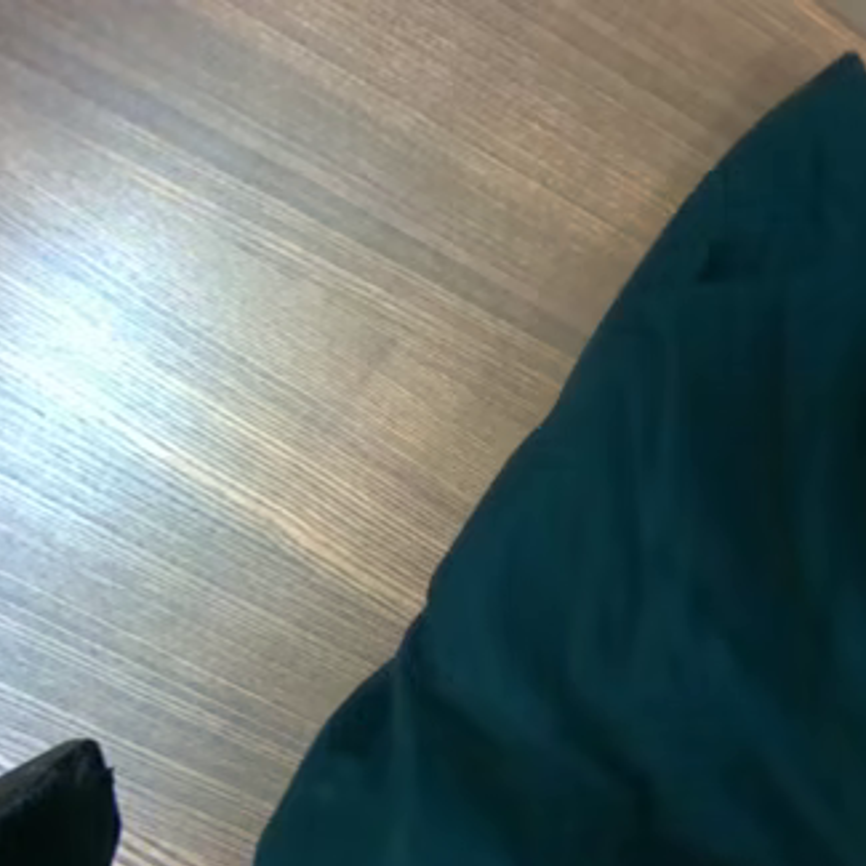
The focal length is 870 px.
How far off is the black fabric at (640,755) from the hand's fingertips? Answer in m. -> 0.263 m
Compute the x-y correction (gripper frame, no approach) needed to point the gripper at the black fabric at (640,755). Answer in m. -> right by 0.040 m and down by 0.177 m
